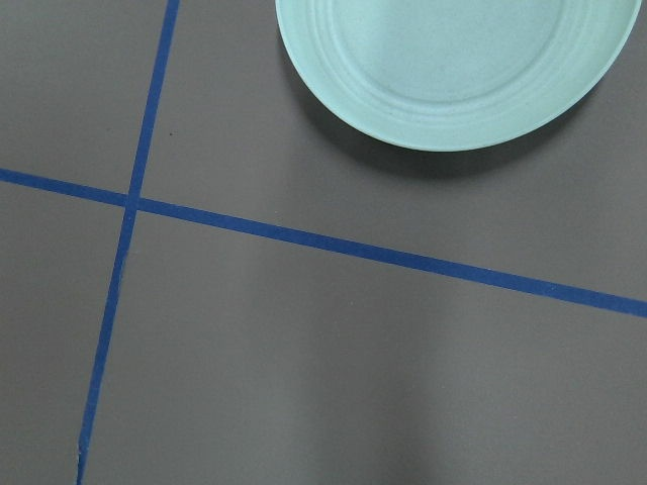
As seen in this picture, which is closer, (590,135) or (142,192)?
(590,135)

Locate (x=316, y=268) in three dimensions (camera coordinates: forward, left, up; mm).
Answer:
(341, 5, -20)

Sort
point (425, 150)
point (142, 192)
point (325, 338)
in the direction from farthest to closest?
point (142, 192)
point (325, 338)
point (425, 150)

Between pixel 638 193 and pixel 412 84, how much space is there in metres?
0.16

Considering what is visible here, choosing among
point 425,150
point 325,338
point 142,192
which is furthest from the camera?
point 142,192

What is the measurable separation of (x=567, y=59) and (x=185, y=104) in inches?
10.62

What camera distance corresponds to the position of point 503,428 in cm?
31.8

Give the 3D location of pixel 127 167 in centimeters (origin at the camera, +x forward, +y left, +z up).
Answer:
(36.8, 15.4, 5.8)

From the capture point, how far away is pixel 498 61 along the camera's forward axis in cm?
31.3

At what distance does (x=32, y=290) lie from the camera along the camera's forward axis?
1.255 feet

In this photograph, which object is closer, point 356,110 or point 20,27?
point 356,110

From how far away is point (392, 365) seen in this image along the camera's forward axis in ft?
1.09

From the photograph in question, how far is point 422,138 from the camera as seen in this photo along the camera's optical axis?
0.30 m

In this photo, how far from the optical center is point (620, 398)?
30.5 centimetres

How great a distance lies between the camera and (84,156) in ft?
1.23

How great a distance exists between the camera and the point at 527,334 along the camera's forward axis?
1.035 feet

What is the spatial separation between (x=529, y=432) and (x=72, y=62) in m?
0.44

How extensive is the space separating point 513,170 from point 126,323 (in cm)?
31.0

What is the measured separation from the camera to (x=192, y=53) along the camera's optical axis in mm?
359

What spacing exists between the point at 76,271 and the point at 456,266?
0.971ft

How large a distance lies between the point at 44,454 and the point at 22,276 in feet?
0.48

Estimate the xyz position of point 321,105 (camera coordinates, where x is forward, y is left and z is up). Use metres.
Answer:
(0.341, 0.001, 0.099)

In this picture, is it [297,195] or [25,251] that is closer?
[297,195]
